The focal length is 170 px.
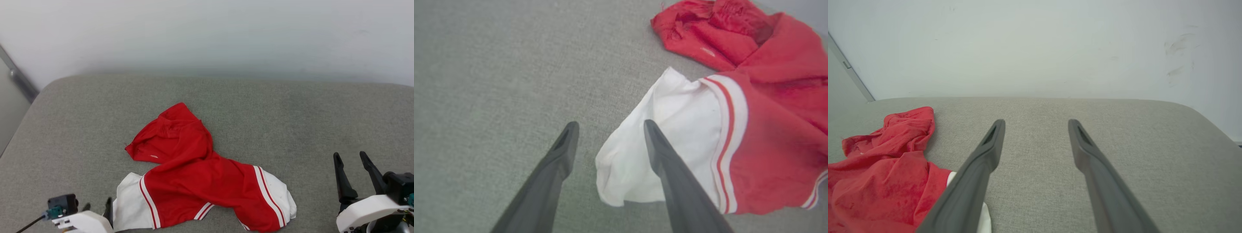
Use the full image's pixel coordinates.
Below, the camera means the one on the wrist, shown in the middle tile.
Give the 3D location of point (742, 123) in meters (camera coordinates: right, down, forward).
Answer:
(0.091, 0.005, 0.125)

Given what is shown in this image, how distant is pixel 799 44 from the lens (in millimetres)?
163

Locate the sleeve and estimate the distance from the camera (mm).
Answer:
[675,132], 125 mm

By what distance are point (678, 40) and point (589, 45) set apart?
102 millimetres

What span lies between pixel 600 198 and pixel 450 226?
0.369 feet

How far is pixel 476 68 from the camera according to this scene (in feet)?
0.489

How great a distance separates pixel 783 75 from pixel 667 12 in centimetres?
12.5

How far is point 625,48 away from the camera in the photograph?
0.595 ft

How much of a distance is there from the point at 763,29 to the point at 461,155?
0.341m

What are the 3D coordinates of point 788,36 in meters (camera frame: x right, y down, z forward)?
(0.178, -0.084, 0.166)

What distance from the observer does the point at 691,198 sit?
0.200ft

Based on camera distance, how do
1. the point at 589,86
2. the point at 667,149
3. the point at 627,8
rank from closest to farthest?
the point at 667,149 < the point at 589,86 < the point at 627,8

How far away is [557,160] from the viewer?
2.94 inches

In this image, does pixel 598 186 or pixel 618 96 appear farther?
pixel 618 96

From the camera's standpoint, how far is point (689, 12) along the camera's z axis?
0.190 meters

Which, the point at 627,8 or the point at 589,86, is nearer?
the point at 589,86

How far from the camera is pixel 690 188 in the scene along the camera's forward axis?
0.064m

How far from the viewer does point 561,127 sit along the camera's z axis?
0.141 m
